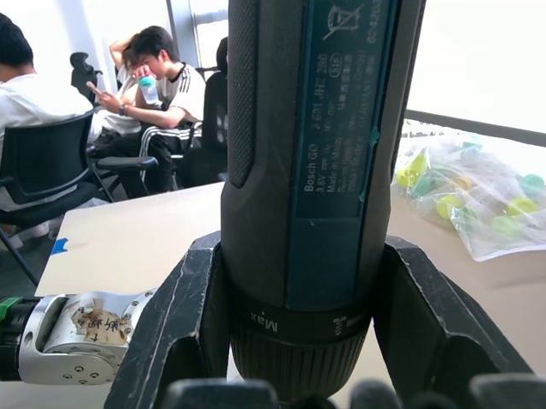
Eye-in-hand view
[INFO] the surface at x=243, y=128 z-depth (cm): 6.2
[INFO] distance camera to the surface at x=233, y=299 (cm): 7.7
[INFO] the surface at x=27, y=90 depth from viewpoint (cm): 122.0
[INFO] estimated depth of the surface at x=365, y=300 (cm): 7.5
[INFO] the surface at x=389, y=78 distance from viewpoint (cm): 5.7
